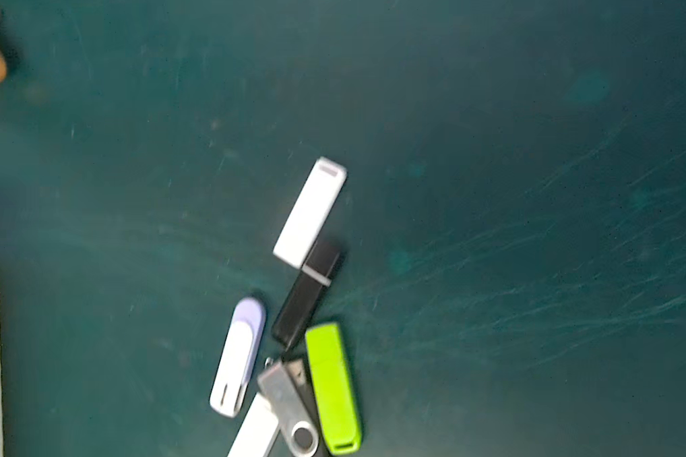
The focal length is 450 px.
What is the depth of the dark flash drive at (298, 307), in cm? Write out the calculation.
Real size ≈ 5.9 cm
Opposite edges: (280, 343), (332, 243)
Apparent size = √((332 - 280)² + (343 - 243)²) = 113 px
Depth = focal length · real size / apparent size = 450 · 5.9 / 113 = 23.5 cm
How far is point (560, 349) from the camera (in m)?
0.206
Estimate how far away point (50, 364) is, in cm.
32.1
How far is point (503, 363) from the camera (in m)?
0.213
